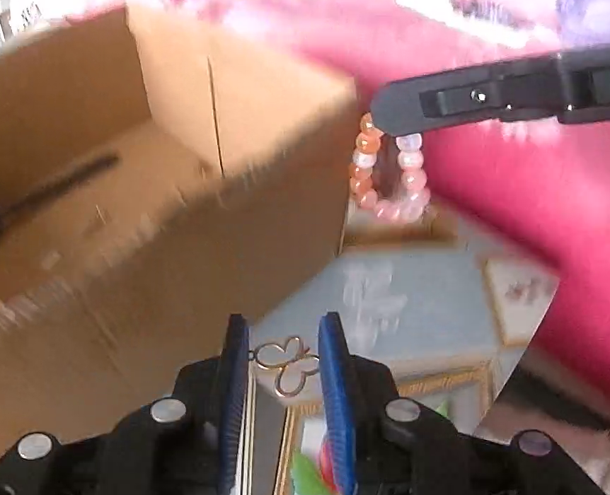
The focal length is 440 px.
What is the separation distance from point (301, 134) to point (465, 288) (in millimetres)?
150

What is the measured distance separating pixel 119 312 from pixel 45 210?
0.191m

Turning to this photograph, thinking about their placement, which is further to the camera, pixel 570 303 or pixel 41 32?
pixel 570 303

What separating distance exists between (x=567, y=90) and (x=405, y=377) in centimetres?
16.1

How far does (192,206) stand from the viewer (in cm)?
13.9

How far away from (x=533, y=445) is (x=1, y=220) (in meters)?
0.334

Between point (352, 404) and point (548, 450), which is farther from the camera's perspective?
point (352, 404)

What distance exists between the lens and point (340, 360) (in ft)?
0.343

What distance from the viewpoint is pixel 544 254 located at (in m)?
0.331

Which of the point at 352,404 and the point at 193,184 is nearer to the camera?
the point at 352,404

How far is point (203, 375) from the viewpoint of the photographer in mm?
94

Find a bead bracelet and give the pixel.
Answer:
(388, 172)

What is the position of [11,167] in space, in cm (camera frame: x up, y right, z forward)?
(5.9, -22.3, 27.4)

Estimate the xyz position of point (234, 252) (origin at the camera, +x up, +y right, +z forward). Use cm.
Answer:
(-0.2, -2.8, 17.5)

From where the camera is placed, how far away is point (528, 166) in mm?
318

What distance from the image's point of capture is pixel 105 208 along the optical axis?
0.281 m

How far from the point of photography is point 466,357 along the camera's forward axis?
0.223 m

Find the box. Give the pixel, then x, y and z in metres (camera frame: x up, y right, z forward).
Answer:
[51,202], at (0.032, -0.188, 0.283)

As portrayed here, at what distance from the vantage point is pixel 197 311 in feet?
0.585
